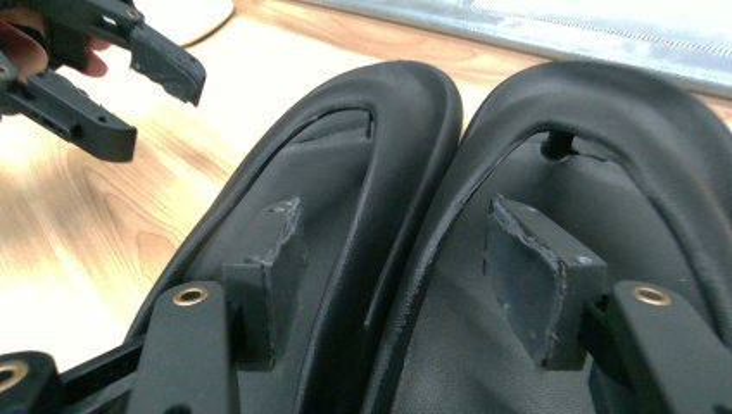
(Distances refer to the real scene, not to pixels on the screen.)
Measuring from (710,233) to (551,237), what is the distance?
8.5 centimetres

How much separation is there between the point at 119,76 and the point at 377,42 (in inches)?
10.29

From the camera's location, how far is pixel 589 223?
5.92 inches

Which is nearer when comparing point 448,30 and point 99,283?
point 99,283

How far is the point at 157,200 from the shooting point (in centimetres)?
24.6

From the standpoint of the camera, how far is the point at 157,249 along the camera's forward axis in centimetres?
22.2

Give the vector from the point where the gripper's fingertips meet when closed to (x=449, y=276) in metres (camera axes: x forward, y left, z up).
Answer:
(0.040, -0.026, -0.020)

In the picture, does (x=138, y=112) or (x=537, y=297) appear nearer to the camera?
(x=537, y=297)

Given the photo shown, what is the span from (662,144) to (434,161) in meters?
0.087

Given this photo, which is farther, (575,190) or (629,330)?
(575,190)

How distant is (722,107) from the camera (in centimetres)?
17.5

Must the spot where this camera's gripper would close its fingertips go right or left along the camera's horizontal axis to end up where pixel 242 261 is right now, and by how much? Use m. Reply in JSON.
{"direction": "left", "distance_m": 0.032}

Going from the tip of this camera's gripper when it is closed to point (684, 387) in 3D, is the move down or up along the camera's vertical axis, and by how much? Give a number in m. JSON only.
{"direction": "down", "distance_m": 0.016}

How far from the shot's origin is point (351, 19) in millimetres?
307

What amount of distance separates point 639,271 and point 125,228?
10.74 inches

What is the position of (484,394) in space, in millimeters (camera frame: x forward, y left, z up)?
(123, -40, -62)

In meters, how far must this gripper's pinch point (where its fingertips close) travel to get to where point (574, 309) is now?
0.052

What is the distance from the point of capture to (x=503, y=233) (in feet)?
0.309

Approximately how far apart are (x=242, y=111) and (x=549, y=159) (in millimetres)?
210

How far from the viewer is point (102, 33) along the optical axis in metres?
0.186

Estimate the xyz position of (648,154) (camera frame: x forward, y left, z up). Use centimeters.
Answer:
(13.9, -10.6, 2.0)

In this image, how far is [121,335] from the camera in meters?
0.195

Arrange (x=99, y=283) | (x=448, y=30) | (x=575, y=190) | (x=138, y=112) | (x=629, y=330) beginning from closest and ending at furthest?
(x=629, y=330)
(x=575, y=190)
(x=99, y=283)
(x=448, y=30)
(x=138, y=112)

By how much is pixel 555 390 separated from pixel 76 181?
0.334 metres

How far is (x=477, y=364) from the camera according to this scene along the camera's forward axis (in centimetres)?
13.0

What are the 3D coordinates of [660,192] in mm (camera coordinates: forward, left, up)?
(132, -105, 6)

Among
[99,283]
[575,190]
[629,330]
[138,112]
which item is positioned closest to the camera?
[629,330]
